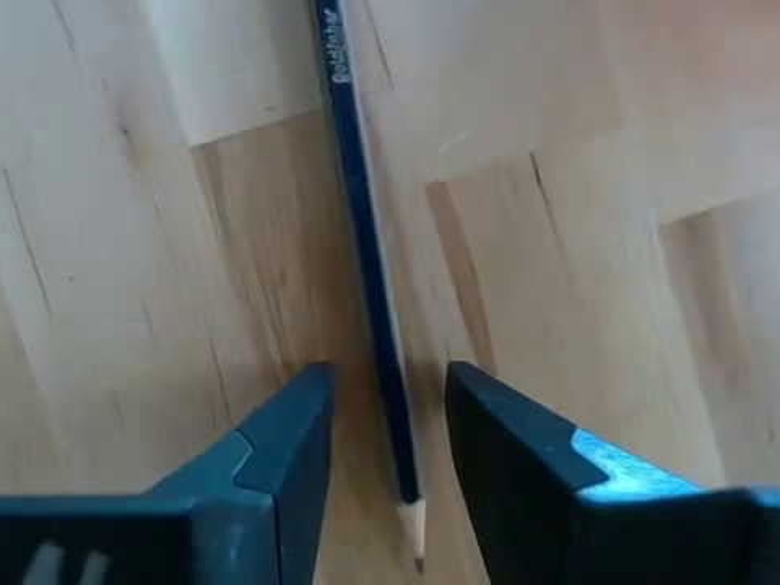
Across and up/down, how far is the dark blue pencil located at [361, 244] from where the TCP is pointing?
Left by 7 mm and up by 27 mm.

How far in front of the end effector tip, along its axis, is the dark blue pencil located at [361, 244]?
8 mm.

